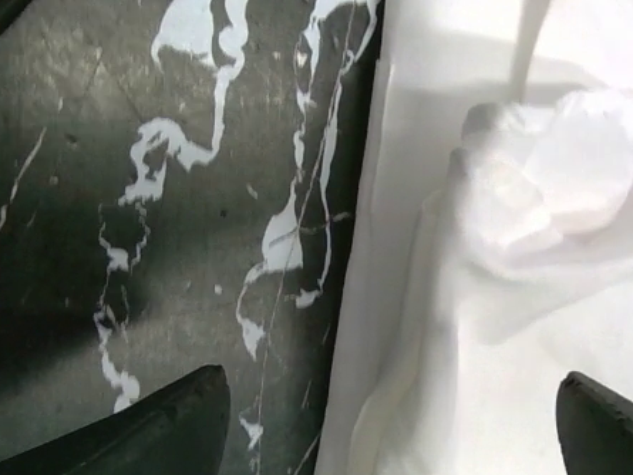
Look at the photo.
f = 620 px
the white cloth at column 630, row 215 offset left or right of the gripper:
Right by 3.4 in.
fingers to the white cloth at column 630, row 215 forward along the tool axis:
3.3 in.
